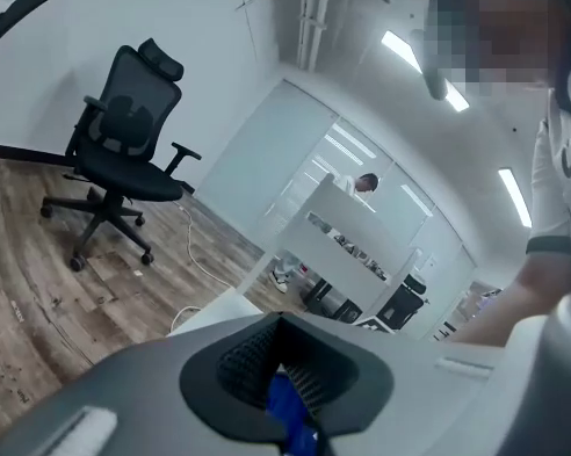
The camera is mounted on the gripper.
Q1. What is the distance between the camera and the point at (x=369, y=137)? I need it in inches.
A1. About 95.8 inches.

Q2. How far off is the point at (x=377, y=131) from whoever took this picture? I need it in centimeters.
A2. 241.4 centimeters from the camera.

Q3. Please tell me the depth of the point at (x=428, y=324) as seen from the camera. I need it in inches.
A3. Maybe 109.3 inches.

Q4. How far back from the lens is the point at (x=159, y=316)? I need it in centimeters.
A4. Roughly 63.0 centimeters.

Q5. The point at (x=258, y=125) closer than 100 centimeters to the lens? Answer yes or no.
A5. no

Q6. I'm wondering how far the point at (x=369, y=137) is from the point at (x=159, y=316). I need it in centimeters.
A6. My estimate is 319.6 centimeters.

